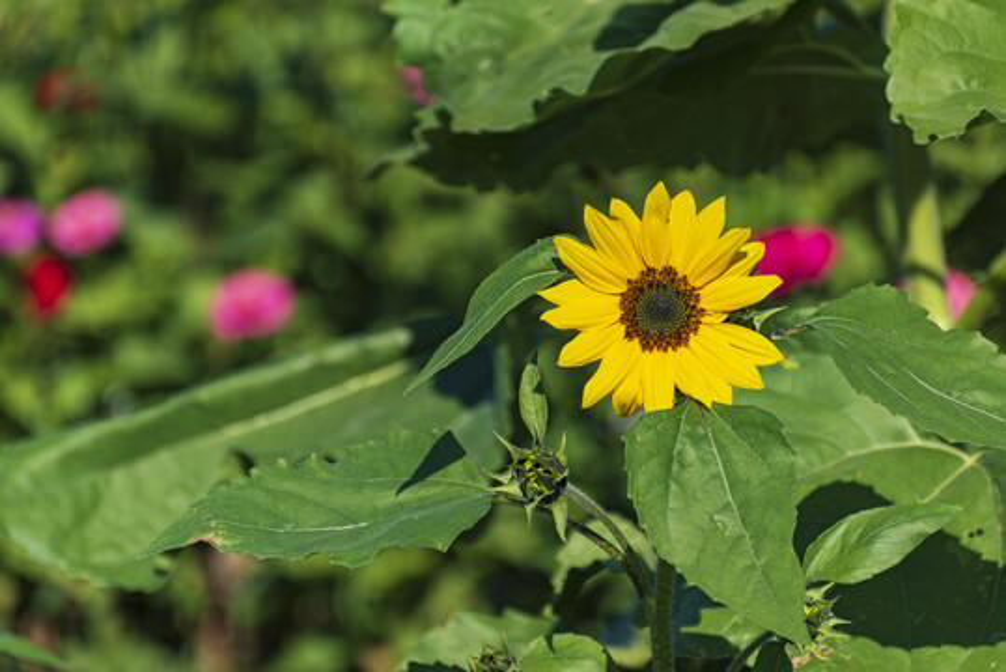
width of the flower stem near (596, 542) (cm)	0.4
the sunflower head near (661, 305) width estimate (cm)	9.0
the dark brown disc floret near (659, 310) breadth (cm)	3.1
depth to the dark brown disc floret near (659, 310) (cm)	74.4
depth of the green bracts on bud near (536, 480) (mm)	728
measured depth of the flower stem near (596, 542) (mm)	754
